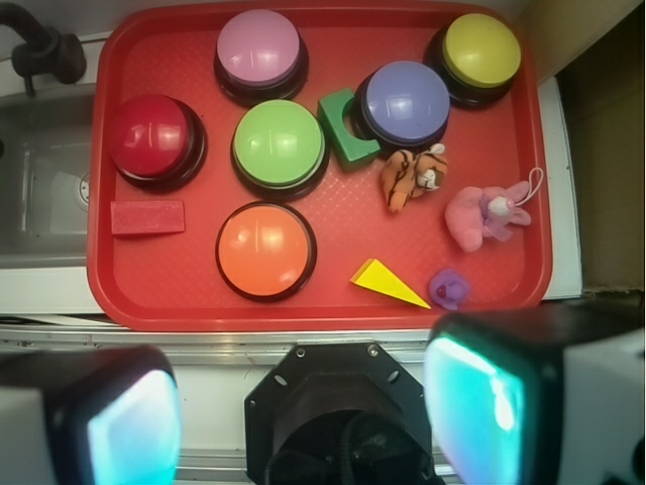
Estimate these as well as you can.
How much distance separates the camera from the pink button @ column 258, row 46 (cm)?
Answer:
27.3 cm
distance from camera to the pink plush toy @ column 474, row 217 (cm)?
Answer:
27.2 cm
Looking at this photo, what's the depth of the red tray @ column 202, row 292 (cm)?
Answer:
29.2 cm
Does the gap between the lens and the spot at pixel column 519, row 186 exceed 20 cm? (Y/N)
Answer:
Y
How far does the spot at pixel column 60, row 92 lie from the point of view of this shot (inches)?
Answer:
11.9 in
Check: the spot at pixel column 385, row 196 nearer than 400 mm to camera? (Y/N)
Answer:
Y
